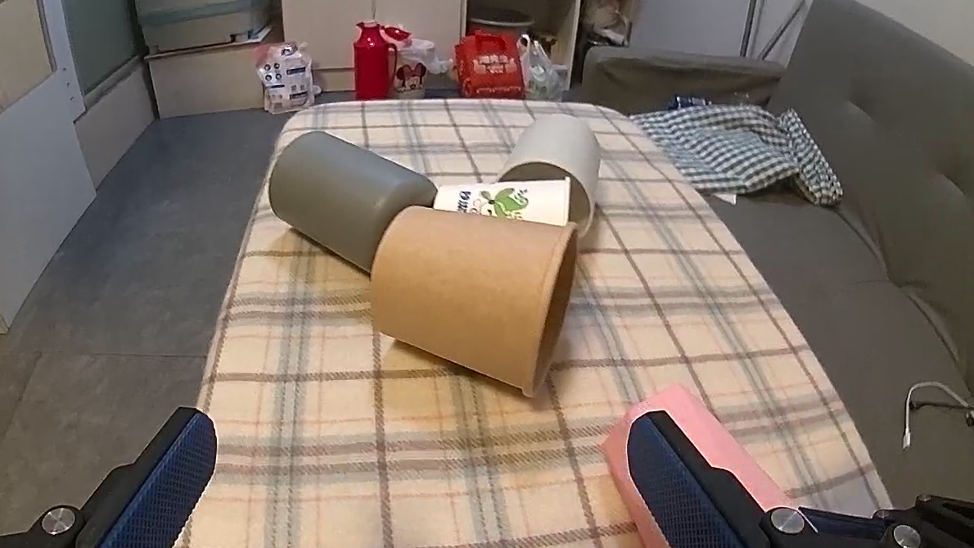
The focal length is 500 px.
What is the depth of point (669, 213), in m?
0.396
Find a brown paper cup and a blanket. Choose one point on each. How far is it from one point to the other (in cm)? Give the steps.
Brown paper cup: at (477, 292), depth ≈ 22.2 cm
Blanket: at (723, 147), depth ≈ 86.8 cm
Difference across the image ≈ 64.5 cm
Depth difference = 86.8 - 22.2 = 64.6 cm
Straight-line distance = √(difference across the image² + depth difference²) = √(64.5² + 64.6²) = 91.3 cm
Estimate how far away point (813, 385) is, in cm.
25.3
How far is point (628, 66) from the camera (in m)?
1.010
